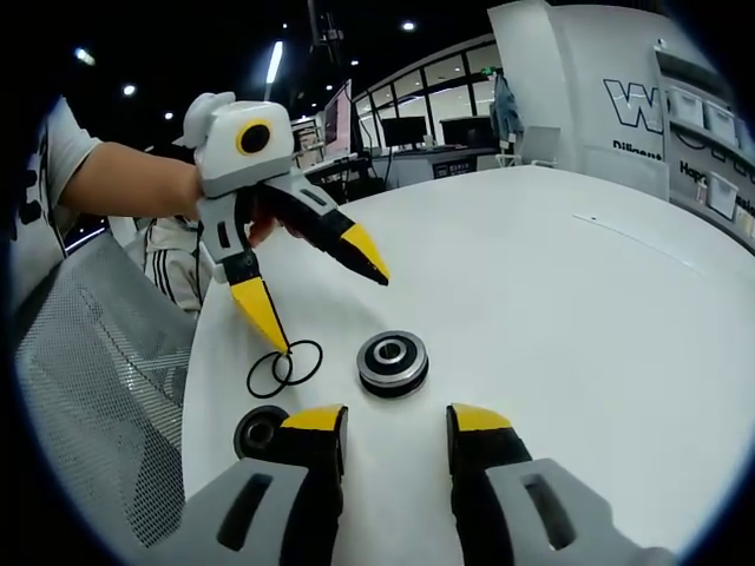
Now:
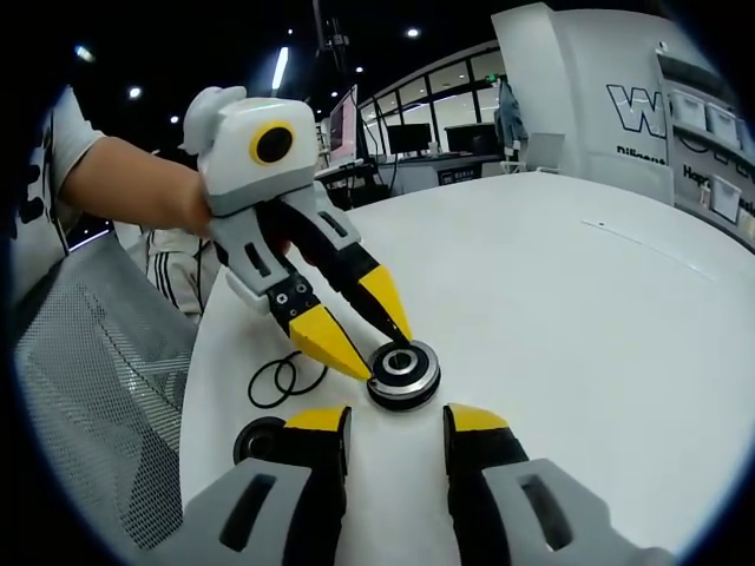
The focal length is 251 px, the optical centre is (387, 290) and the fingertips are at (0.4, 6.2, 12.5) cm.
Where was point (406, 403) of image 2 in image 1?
[396, 390]
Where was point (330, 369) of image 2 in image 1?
[325, 359]
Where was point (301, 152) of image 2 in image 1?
[278, 145]
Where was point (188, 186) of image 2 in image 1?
[185, 177]
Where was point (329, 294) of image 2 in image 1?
[319, 282]
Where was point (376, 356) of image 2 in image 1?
[368, 346]
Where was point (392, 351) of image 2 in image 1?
[382, 342]
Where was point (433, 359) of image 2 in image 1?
[421, 348]
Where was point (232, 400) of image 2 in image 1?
[231, 391]
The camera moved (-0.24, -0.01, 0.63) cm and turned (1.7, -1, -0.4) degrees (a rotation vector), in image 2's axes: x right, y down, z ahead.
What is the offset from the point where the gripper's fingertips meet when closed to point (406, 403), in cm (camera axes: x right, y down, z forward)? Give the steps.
Same point in image 1: (396, 390)
Lens distortion: small
Corrected for the turn = (396, 390) rotated by (-1.7, 1, 0.4) degrees = (400, 399)
Parallax in x = 400 - 406 = -6 px, too small to triangulate
Depth by eye ~ 12.3 cm
Right of the camera ~ 1.0 cm
Down from the camera ~ 6.0 cm
From the fingertips = (right, down, depth) - fingertips = (1.0, 6.0, 12.3) - (0.4, 6.2, 12.5) = (0.6, -0.2, -0.2) cm
Between the fingers? yes
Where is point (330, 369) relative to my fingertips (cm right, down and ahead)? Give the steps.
Same point in image 1: (325, 359)
Lens distortion: small
Corrected for the turn = (325, 359) rotated by (-1.7, 1, 0.4) degrees = (329, 366)
Parallax in y = 366 - 369 = -3 px, too small to triangulate
Depth by eye ~ 16.4 cm
Right of the camera ~ -3.9 cm
Down from the camera ~ 5.5 cm
From the fingertips = (right, down, depth) - fingertips = (-3.9, 5.5, 16.4) - (0.4, 6.2, 12.5) = (-4.3, -0.7, 3.9) cm
Between the fingers? no
